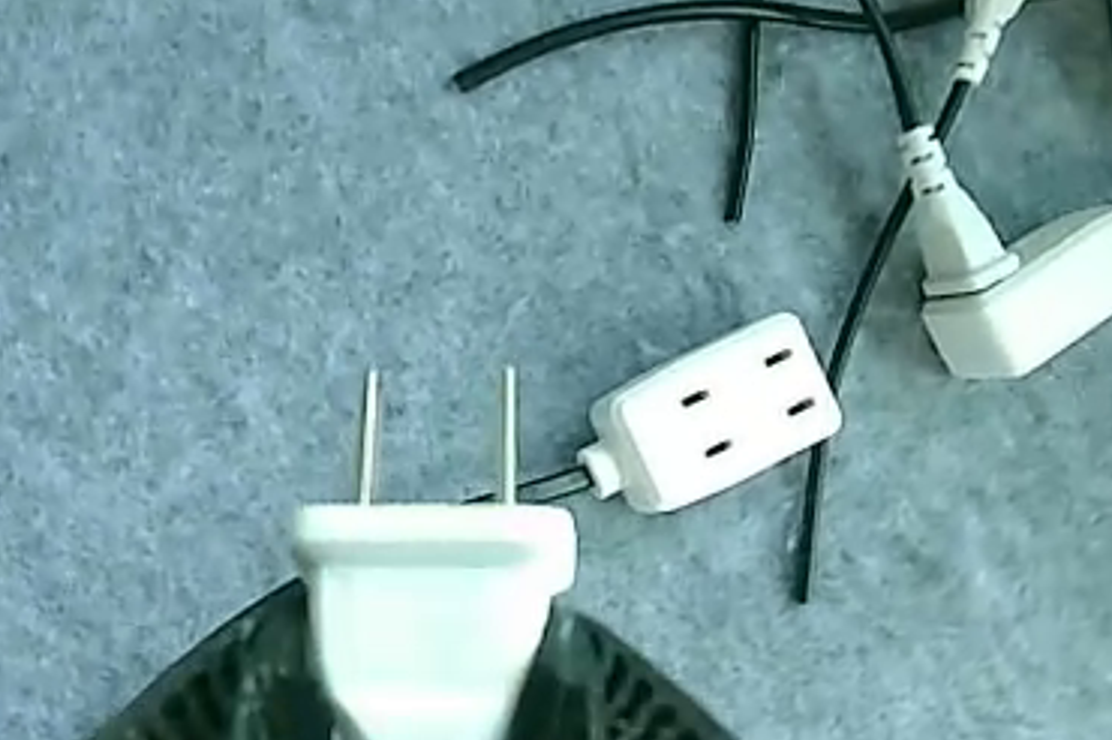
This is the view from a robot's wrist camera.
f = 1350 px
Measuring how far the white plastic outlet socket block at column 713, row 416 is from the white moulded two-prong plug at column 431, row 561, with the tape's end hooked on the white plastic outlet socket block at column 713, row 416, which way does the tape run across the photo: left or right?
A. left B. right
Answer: A.
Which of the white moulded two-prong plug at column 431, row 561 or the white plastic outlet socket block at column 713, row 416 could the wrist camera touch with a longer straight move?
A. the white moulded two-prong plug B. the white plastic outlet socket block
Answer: B.
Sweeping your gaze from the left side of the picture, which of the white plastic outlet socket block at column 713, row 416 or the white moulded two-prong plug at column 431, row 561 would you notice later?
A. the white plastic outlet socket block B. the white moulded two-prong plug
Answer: A.
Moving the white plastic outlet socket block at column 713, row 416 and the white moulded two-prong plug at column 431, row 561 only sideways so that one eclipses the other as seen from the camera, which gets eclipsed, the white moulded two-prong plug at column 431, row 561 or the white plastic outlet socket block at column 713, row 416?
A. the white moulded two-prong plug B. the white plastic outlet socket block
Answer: B.
